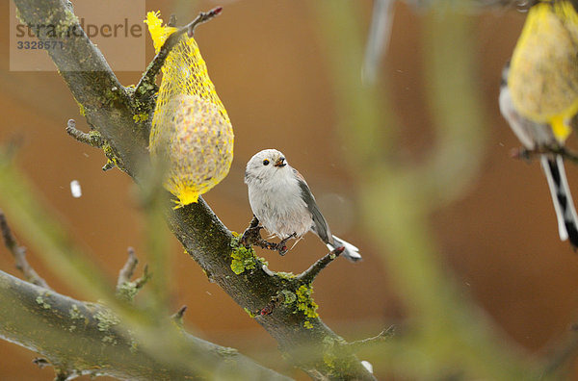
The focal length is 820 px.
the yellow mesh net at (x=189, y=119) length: 13.5 cm
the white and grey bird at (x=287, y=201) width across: 4.9 cm
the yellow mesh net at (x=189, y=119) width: 5.4 cm
